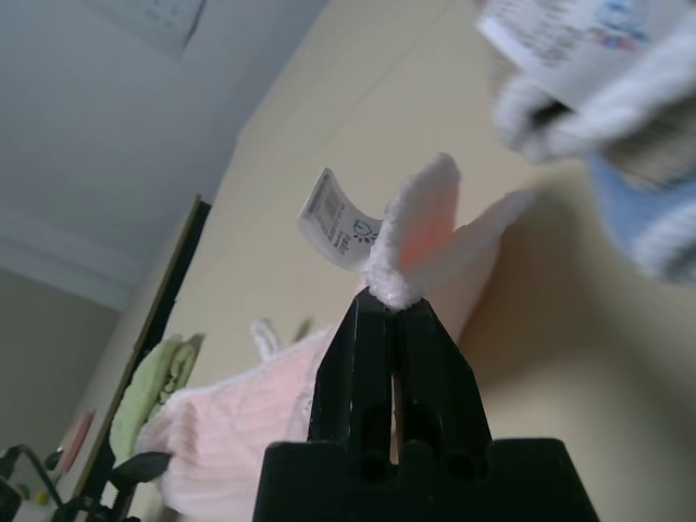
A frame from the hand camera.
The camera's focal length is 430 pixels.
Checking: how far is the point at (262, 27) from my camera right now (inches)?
52.1 in
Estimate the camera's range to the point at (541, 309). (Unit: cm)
16.9 cm
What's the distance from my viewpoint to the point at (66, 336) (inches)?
84.9 in
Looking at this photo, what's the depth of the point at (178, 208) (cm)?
193.5 cm
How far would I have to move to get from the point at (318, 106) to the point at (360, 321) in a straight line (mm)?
581 mm
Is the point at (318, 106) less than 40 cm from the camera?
nope
